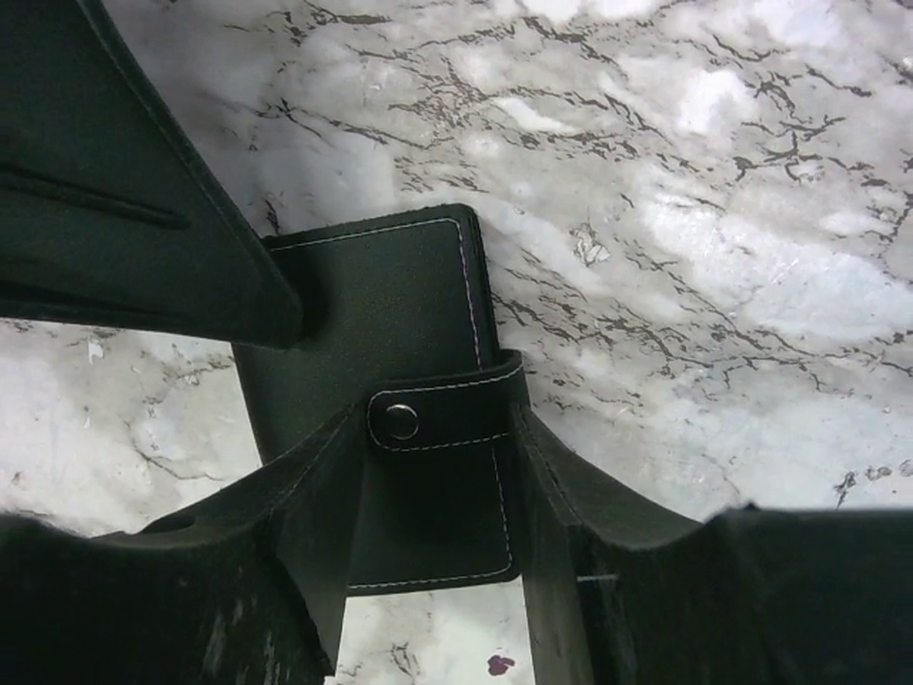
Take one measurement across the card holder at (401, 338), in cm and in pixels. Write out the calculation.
Actual span: about 10.4 cm
Edge pixels: (353, 222), (422, 588)
Span in pixels = sqrt((422 - 353)^2 + (588 - 222)^2) = 372 px
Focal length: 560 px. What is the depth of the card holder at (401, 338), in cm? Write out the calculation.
Distance from the camera = focal length * actual span / span in pixels = 560 * 10.4 / 372 = 15.7 cm
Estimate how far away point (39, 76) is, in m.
0.097
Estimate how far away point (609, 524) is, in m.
0.072
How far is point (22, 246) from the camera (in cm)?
10.3
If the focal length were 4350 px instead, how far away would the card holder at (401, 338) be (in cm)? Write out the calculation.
Distance from the camera = focal length * actual span / span in pixels = 4350 * 10.4 / 372 = 121.6 cm
